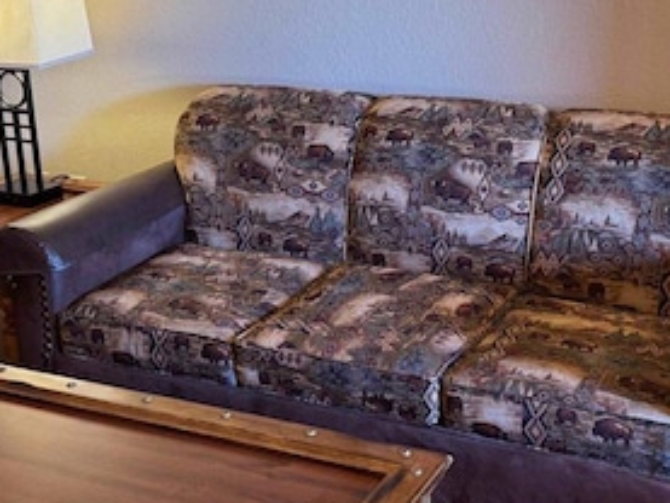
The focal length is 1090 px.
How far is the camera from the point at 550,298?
2727mm

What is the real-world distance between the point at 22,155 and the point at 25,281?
31.1 inches

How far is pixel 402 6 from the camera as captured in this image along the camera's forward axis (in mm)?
3107

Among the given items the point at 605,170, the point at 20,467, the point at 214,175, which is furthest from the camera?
the point at 214,175

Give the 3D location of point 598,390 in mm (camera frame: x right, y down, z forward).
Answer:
(542, 286, 2208)

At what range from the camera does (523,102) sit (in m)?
2.98

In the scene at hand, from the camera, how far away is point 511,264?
9.14 feet

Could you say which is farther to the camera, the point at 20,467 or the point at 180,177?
the point at 180,177

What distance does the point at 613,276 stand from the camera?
266cm

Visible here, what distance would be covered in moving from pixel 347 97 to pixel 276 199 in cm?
35

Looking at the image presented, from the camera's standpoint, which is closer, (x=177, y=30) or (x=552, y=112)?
(x=552, y=112)

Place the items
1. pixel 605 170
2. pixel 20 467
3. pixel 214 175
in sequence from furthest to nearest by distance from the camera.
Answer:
pixel 214 175
pixel 605 170
pixel 20 467

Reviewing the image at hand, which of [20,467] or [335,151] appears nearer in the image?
[20,467]

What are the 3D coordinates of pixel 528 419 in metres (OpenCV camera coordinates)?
(0.40, 0.35, 2.25)

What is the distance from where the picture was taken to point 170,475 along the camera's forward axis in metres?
1.90

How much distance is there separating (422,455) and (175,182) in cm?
157

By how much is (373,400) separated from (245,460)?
551 millimetres

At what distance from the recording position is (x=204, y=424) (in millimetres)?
2024

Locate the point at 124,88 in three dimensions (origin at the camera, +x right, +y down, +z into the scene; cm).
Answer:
(-68, -54, 363)

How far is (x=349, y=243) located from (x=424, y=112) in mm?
414

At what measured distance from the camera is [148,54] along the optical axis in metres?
3.55

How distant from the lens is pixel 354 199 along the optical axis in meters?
2.97

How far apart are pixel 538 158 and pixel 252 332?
2.79 feet
